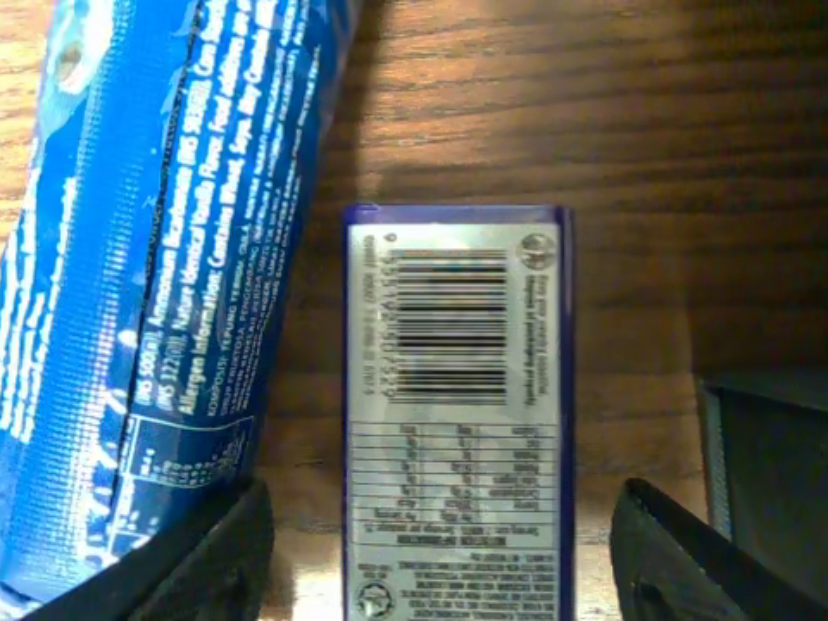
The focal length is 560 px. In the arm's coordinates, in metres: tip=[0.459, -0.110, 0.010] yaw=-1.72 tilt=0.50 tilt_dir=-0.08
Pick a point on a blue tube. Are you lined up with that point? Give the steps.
Blue tube: at (140, 311)
Spot straight below the gripper: (432, 509)
Gap right in the image ≈ -0.039 m
Gap up in the image ≈ 0.032 m
Image right, in the arm's axes = (cos(yaw), sin(yaw)) = (cos(-1.72), sin(-1.72)) = (-0.149, -0.989)
Image up, in the arm's axes = (-sin(yaw), cos(yaw)) = (0.989, -0.149)
Move = gap right · image right + gap up · image up = -0.039 · (-0.149, -0.989) + 0.032 · (0.989, -0.149) = (0.037, 0.034) m
Goal = tip + move = (0.459, -0.110) + (0.037, 0.034) = (0.496, -0.076) m
Distance to move = √(0.037² + 0.034²) = 0.050 m
Lined up (within 0.02 m)? 0.050 ≥ 0.02, so no
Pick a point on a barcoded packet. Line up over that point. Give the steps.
Barcoded packet: at (459, 345)
Spot straight below the gripper: (432, 509)
Gap right in the image ≈ 0.005 m
Gap up in the image ≈ 0.028 m
Image right, in the arm's axes = (cos(yaw), sin(yaw)) = (cos(-1.72), sin(-1.72)) = (-0.149, -0.989)
Image up, in the arm's axes = (-sin(yaw), cos(yaw)) = (0.989, -0.149)
Move = gap right · image right + gap up · image up = 0.005 · (-0.149, -0.989) + 0.028 · (0.989, -0.149) = (0.027, -0.009) m
Goal = tip + move = (0.459, -0.110) + (0.027, -0.009) = (0.486, -0.119) m
Distance to move = √(0.027² + (-0.009)²) = 0.028 m
Lined up before the move (within 0.02 m)? 0.028 ≥ 0.02, so no
